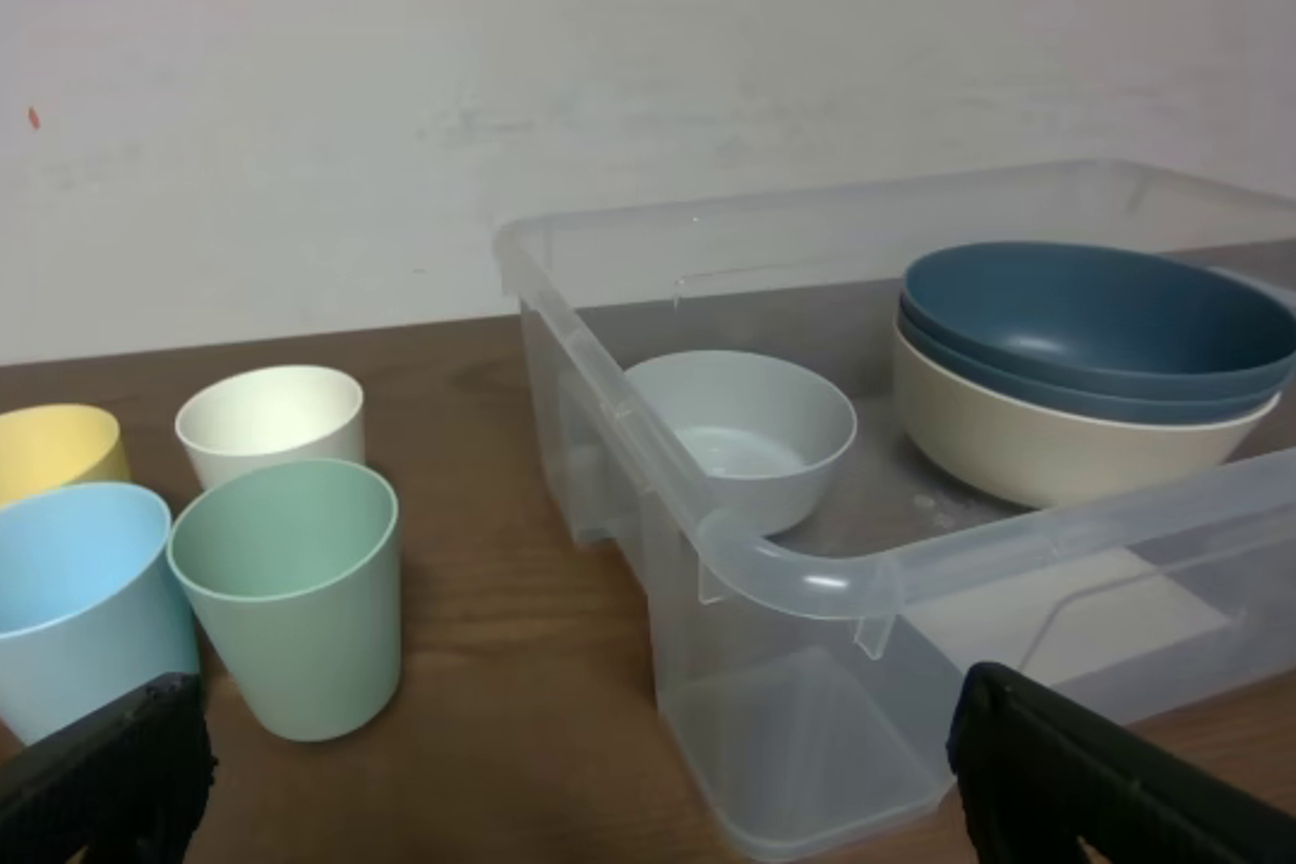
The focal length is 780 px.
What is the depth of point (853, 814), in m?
0.241
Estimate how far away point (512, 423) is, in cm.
48.3
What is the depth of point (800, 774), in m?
0.217
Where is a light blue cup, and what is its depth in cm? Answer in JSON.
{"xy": [82, 536], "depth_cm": 28.9}
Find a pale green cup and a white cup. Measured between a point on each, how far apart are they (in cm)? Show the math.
Pale green cup: pixel (284, 541), depth ≈ 30.8 cm
White cup: pixel (279, 416), depth ≈ 36.5 cm
Gap across the image ≈ 5.6 cm
Depth gap = 36.5 - 30.8 = 5.7 cm
Straight-line distance = √(gap across the image² + depth gap²) = √(5.6² + 5.7²) = 8.0 cm
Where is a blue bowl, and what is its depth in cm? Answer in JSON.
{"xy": [1112, 322], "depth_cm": 41.5}
